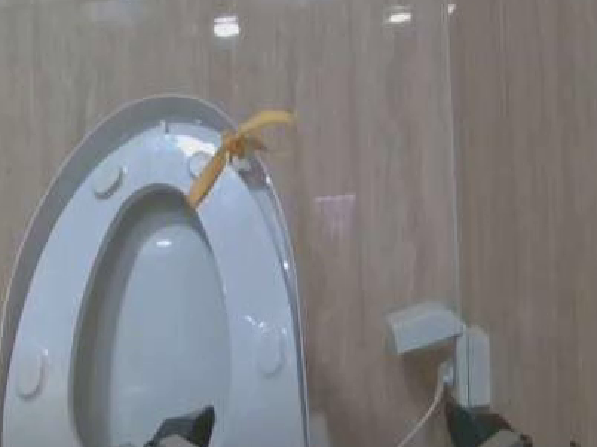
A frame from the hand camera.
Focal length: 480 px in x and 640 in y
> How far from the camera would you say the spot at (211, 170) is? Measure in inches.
It's 26.0 inches away.
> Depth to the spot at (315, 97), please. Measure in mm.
Its depth is about 974 millimetres.
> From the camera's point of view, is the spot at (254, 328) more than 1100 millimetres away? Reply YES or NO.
NO
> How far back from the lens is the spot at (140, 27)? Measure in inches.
38.2 inches, roughly.
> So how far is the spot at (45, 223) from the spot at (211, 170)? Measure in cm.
roughly 23.4 centimetres
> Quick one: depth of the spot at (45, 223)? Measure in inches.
The camera is 26.2 inches from the spot at (45, 223).
